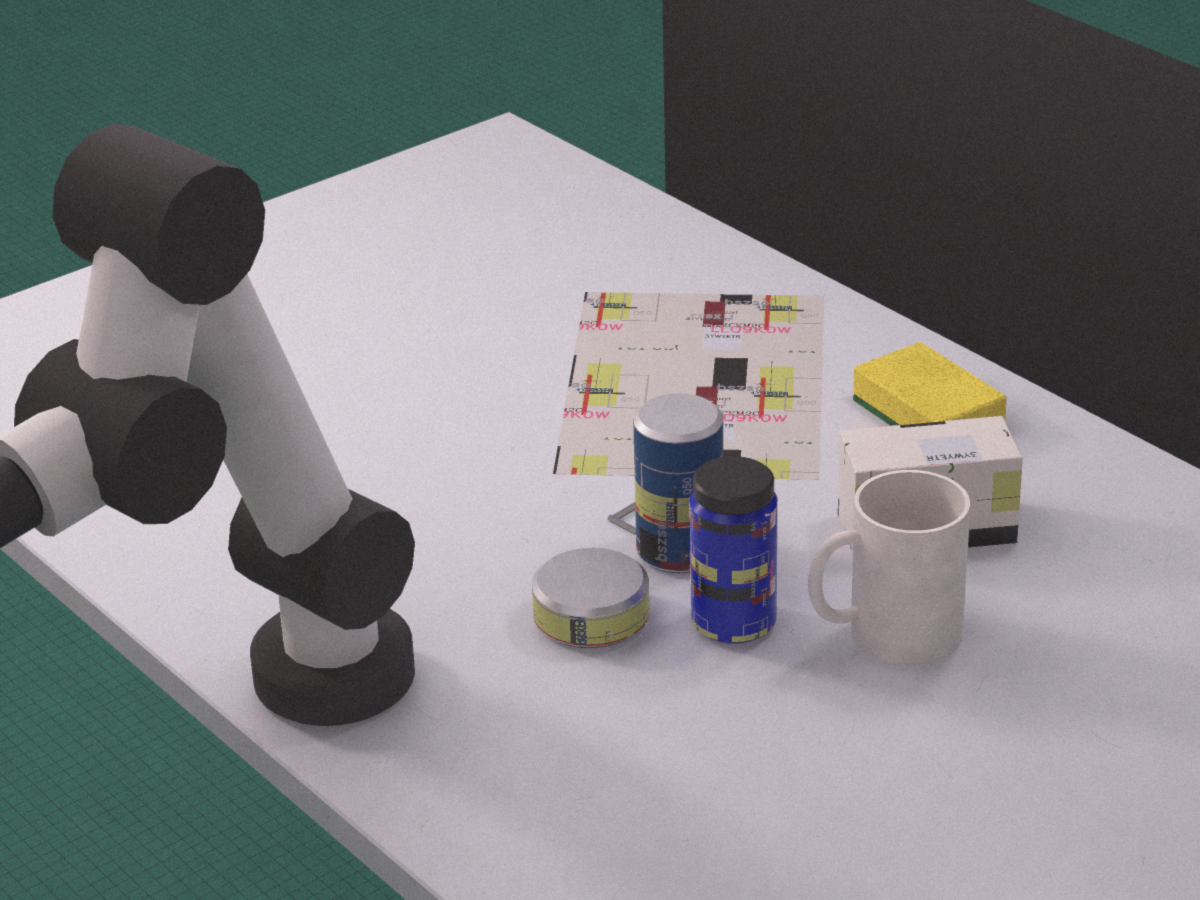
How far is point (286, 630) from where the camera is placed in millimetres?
1897

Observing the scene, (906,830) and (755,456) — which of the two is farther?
(755,456)

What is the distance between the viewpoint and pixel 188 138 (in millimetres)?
4536

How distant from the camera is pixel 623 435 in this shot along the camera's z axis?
2209mm

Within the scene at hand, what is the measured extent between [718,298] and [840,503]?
365 mm

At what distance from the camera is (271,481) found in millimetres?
1784

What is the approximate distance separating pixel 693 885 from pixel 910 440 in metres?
0.448

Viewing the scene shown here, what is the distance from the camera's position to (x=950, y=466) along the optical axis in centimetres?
201.9

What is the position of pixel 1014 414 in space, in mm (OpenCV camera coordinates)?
(337, -29, 2220)

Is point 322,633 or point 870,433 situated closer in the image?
point 322,633

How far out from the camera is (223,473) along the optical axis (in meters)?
2.178

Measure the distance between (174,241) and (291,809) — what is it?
5.075 feet

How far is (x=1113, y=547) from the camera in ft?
6.745

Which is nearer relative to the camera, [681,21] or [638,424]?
[638,424]

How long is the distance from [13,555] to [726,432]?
57.2cm

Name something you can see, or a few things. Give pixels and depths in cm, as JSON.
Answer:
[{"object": "sponge", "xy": [923, 389], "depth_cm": 219.4}]

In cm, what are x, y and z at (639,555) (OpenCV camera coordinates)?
(3.0, 7.9, 205.4)

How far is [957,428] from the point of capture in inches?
81.06
